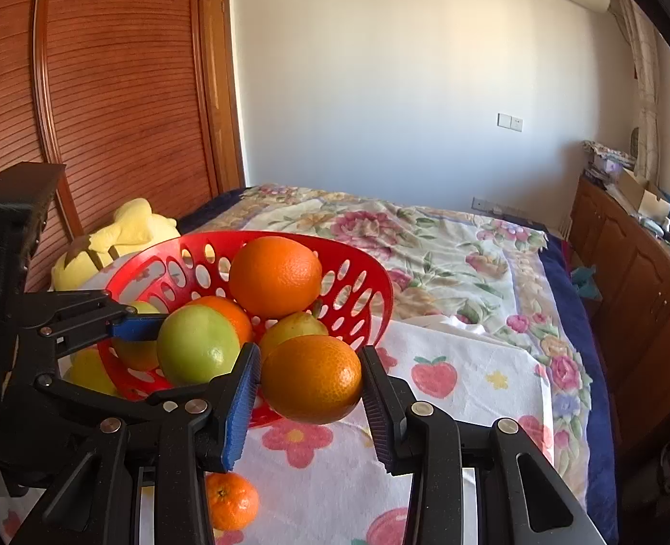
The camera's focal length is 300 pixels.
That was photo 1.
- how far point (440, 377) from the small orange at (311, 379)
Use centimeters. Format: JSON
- {"value_cm": 21.7}
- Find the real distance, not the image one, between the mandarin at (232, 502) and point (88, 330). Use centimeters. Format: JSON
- {"value_cm": 13.8}
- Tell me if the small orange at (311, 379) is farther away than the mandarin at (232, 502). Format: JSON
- {"value": false}
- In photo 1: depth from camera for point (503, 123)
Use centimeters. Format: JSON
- {"value_cm": 147.0}
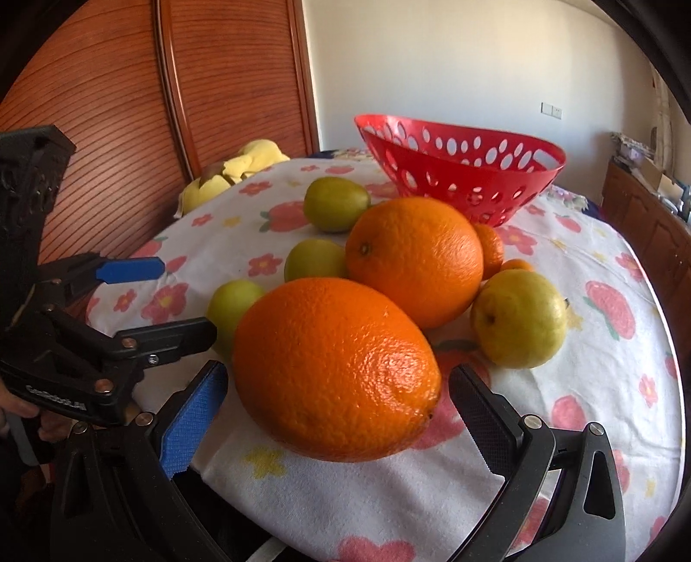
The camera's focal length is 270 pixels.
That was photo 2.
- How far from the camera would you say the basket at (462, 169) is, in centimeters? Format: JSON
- {"value_cm": 17.7}
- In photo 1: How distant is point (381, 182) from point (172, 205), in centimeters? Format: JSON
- {"value_cm": 142.2}
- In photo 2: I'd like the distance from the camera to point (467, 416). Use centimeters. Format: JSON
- {"value_cm": 8.8}
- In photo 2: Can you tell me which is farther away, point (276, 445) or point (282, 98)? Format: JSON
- {"value": "point (282, 98)"}
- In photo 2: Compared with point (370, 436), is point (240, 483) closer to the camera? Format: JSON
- {"value": false}
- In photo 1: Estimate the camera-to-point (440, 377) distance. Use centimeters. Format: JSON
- {"value_cm": 26.7}
